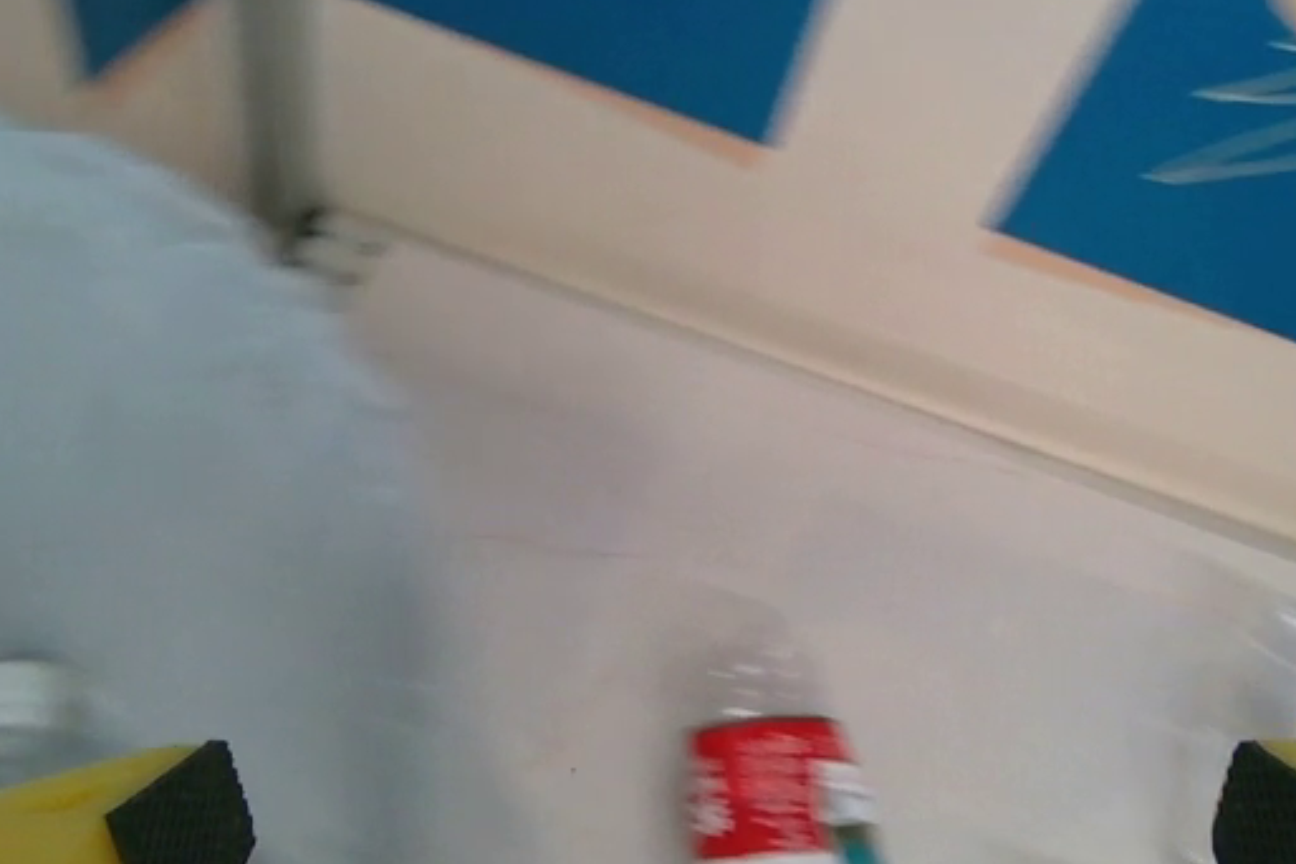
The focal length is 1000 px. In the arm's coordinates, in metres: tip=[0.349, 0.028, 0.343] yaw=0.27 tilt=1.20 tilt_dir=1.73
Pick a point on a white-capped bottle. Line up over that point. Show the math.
White-capped bottle: at (3, 703)
Going straight down, the gripper lands: below the picture
Gap right in the picture ≈ -0.146 m
Gap up in the picture ≈ 0.086 m
Picture right, in the arm's axes = (cos(yaw), sin(yaw)) = (cos(0.27), sin(0.27)) = (0.964, 0.267)
Picture up, in the arm's axes = (-sin(yaw), cos(yaw)) = (-0.267, 0.964)
Move = gap right × picture right + gap up × picture up = -0.146 × (0.964, 0.267) + 0.086 × (-0.267, 0.964) = (-0.164, 0.044) m
Goal = tip + move = (0.349, 0.028) + (-0.164, 0.044) = (0.185, 0.072) m
Distance to move = √((-0.164)² + 0.044²) = 0.170 m
Lined up to begin with (within 0.02 m)? 0.170 ≥ 0.02, so no
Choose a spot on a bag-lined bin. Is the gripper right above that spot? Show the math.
Bag-lined bin: at (127, 501)
Going straight down, the gripper lands: below the picture
Gap right in the picture ≈ -0.107 m
Gap up in the picture ≈ 0.101 m
Picture right, in the arm's axes = (cos(yaw), sin(yaw)) = (cos(0.27), sin(0.27)) = (0.964, 0.267)
Picture up, in the arm's axes = (-sin(yaw), cos(yaw)) = (-0.267, 0.964)
Move = gap right × picture right + gap up × picture up = -0.107 × (0.964, 0.267) + 0.101 × (-0.267, 0.964) = (-0.130, 0.069) m
Goal = tip + move = (0.349, 0.028) + (-0.130, 0.069) = (0.219, 0.097) m
Distance to move = √((-0.130)² + 0.069²) = 0.147 m
Lined up (within 0.02 m)? 0.147 ≥ 0.02, so no
